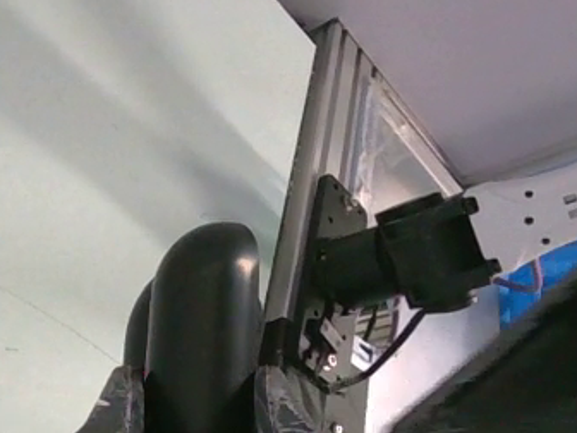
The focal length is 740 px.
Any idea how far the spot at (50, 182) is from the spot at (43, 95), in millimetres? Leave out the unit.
60
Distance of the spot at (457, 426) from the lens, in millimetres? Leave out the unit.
137
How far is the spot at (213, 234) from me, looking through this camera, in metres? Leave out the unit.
0.152
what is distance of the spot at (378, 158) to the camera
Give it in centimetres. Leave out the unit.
81.1
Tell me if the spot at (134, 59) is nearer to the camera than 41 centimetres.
no
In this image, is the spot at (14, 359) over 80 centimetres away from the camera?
no
